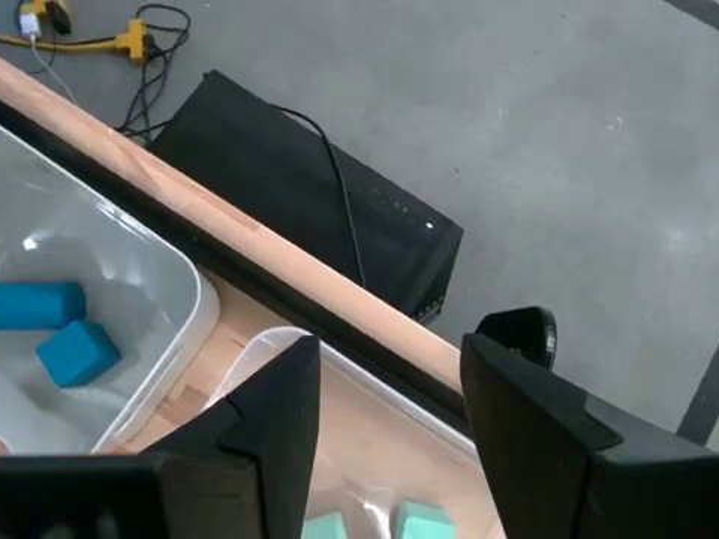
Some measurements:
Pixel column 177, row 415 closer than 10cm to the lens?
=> no
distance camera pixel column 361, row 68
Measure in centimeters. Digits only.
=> 132.3
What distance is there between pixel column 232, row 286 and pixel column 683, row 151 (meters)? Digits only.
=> 1.397
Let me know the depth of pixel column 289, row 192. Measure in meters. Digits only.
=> 0.716
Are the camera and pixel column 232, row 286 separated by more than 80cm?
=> no
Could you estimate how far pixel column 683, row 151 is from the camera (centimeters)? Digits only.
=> 130.0
